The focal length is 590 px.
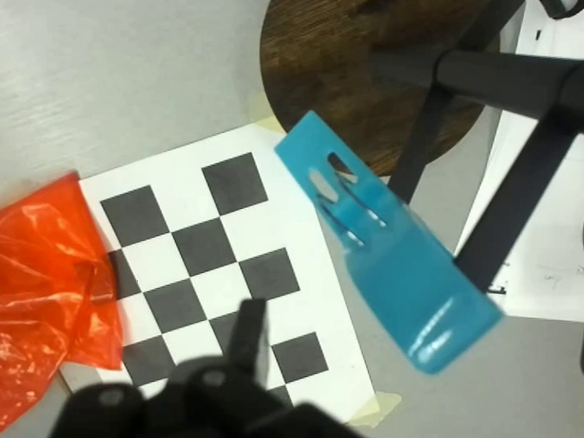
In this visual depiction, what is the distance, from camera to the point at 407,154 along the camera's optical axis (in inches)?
9.52

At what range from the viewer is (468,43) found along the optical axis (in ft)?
0.783

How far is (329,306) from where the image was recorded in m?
0.482

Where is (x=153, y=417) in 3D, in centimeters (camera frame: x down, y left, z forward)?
(3.8, 2.6, 11.0)

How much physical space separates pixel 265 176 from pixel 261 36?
0.102 m

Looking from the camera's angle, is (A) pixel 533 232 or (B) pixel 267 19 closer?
(B) pixel 267 19

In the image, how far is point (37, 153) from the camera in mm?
433

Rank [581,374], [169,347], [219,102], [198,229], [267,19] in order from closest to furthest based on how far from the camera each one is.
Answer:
[267,19] → [219,102] → [198,229] → [169,347] → [581,374]

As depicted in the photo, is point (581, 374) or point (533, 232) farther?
point (581, 374)

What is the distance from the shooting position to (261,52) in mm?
401

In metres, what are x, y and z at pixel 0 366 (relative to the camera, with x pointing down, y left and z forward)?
(0.114, 0.225, 0.458)

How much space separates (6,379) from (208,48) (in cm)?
29.8

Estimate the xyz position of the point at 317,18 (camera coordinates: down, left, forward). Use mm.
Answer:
(-133, -17, 396)

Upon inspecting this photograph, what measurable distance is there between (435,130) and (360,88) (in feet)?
0.572

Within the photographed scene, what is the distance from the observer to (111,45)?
41.3cm

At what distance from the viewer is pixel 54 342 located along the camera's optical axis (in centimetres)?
45.8

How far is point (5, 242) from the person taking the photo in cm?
43.2

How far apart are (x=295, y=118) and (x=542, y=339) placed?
0.293 m

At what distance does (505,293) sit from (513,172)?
373 millimetres

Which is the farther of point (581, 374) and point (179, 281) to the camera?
point (581, 374)

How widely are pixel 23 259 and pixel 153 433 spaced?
0.372 metres

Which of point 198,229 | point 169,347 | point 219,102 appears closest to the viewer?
point 219,102

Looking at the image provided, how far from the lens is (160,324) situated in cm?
47.9
